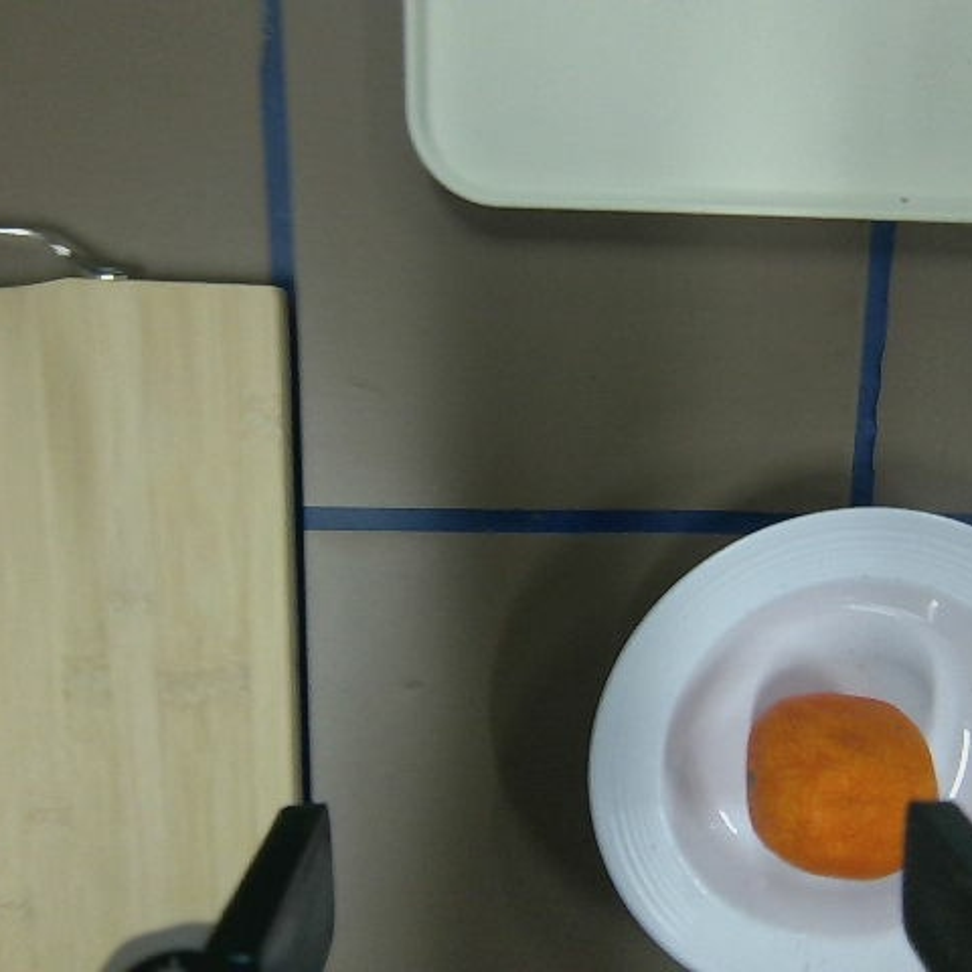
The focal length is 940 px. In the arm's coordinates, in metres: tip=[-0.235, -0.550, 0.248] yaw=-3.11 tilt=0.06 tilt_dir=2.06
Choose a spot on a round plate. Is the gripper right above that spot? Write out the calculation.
Round plate: pixel (910, 608)
Spot straight below the gripper: (549, 531)
Error right in the image ≈ 0.154 m
Error up in the image ≈ -0.033 m
Image right, in the arm's axes = (cos(yaw), sin(yaw)) = (cos(-3.11), sin(-3.11)) = (-1.000, -0.032)
Image up, in the arm's axes = (-sin(yaw), cos(yaw)) = (0.032, -1.000)
Move = error right · image right + error up · image up = 0.154 · (-1.000, -0.032) + (-0.033) · (0.032, -1.000) = (-0.155, 0.028) m
Goal = tip + move = (-0.235, -0.550) + (-0.155, 0.028) = (-0.390, -0.522) m
Distance to move = √((-0.155)² + 0.028²) = 0.158 m
Lined up (within 0.02 m)? 0.158 ≥ 0.02, so no
